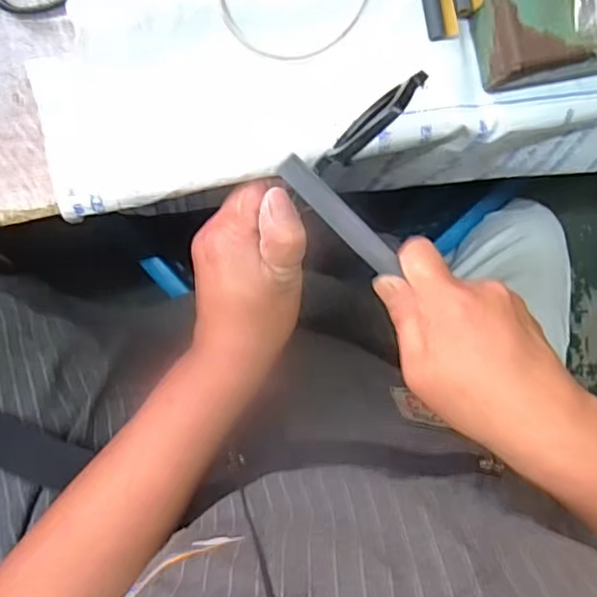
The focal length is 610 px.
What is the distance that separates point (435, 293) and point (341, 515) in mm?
109

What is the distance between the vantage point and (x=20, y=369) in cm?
43.9

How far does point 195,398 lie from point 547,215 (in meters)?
0.474

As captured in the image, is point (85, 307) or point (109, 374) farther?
point (85, 307)

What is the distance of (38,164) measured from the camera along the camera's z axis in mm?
316

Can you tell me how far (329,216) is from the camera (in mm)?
307

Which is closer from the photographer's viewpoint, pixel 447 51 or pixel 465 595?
pixel 465 595

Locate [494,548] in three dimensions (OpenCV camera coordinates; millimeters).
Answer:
(76, 96, 241)

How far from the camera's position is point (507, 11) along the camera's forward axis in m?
0.301

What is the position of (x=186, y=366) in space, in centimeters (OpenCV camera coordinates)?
(-5.9, 3.5, 33.1)

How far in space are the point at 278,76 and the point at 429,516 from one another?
0.229m

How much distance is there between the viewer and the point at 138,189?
32.3cm

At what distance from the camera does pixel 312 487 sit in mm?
290

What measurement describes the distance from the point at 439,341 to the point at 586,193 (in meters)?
0.992

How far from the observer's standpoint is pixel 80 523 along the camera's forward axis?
0.314 metres

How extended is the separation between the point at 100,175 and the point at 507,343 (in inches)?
8.64

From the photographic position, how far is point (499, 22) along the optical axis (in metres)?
0.306

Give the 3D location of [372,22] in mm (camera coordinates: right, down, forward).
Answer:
(41, -152, 324)

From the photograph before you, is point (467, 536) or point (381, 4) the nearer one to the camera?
point (467, 536)

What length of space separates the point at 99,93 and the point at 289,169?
0.104m

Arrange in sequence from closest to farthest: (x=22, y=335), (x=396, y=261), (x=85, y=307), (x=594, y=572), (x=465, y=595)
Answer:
1. (x=465, y=595)
2. (x=594, y=572)
3. (x=396, y=261)
4. (x=22, y=335)
5. (x=85, y=307)

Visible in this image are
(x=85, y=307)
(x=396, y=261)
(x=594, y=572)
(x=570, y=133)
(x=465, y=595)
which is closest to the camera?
(x=465, y=595)

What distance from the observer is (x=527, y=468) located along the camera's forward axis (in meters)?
0.277
